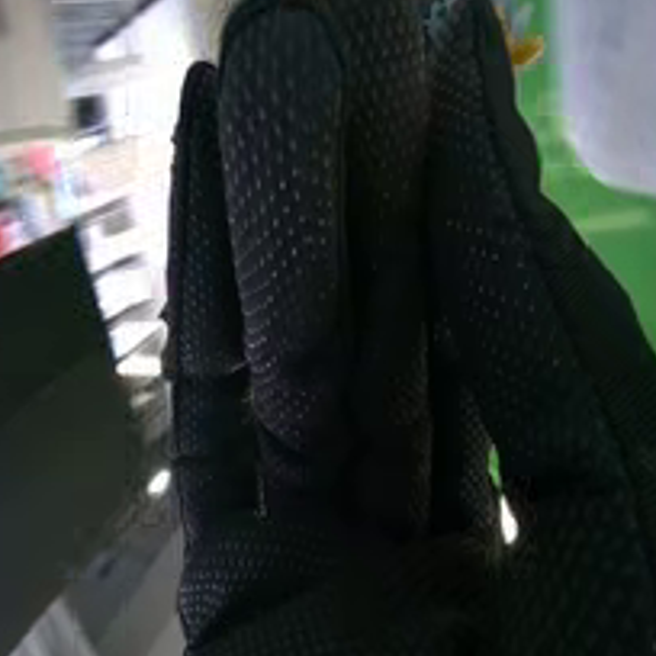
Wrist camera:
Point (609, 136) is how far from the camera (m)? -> 0.610
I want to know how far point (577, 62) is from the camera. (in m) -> 0.602
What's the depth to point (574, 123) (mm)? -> 631
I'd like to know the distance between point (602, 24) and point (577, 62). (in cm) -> 4.4
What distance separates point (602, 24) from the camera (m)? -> 0.568
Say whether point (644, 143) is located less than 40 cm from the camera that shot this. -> no
